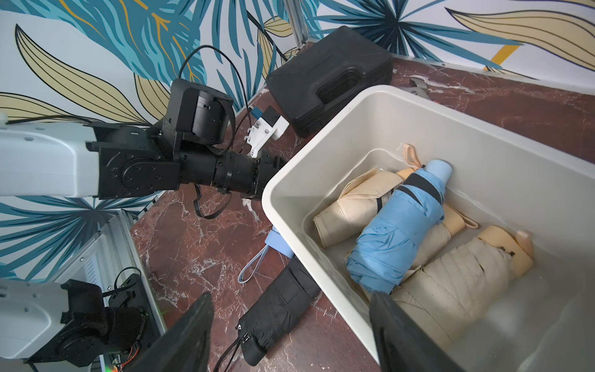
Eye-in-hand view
A ruler laid along the blue umbrella would read about 167 mm.
Out of the black case @ (315, 84) and the blue umbrella, the one further from the camera is the black case.
The depth of the off-white storage box is 206 mm.
distance from the off-white storage box @ (517, 185) to the black case @ (315, 84) is roughly 351 mm
